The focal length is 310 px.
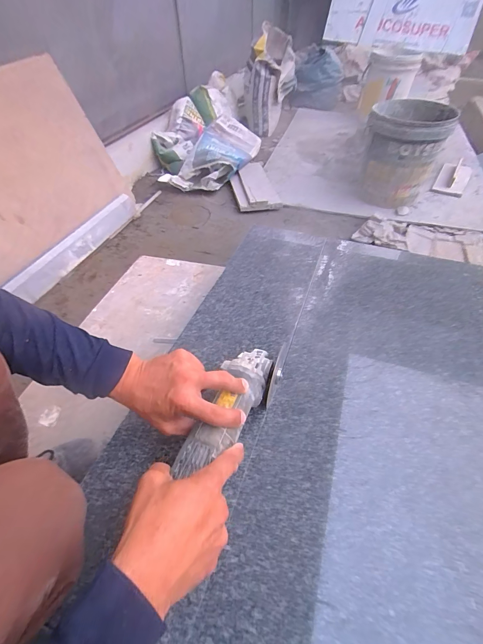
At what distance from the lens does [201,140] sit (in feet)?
4.868

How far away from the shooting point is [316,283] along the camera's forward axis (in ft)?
2.358

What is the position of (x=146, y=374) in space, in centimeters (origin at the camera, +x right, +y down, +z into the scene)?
(-12.2, 6.8, 39.3)

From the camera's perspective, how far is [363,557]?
37.2 centimetres

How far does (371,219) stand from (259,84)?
1177 millimetres

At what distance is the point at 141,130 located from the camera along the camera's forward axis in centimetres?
149.4

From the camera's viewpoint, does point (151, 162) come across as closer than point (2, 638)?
No

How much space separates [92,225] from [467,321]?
1.158m

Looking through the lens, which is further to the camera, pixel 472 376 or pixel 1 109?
pixel 1 109

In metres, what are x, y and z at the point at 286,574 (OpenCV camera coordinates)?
(0.053, 0.297, 0.362)

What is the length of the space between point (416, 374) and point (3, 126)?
4.134 feet

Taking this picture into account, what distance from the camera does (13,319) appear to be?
0.334 m

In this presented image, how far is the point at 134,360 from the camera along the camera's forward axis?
0.407 meters

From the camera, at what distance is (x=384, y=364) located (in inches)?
22.05

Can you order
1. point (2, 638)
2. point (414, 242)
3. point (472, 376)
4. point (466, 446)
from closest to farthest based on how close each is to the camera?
point (2, 638) < point (466, 446) < point (472, 376) < point (414, 242)

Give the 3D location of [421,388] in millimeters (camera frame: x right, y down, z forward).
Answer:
(309, 113, 528)

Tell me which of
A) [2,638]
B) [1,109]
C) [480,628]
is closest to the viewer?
[2,638]

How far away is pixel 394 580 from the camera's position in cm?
35.7

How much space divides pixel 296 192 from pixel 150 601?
1459 millimetres

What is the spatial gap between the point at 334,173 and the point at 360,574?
153.5 centimetres

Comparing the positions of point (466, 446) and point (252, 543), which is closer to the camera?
point (252, 543)

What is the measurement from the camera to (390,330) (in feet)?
2.022

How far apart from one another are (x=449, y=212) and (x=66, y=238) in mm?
1489
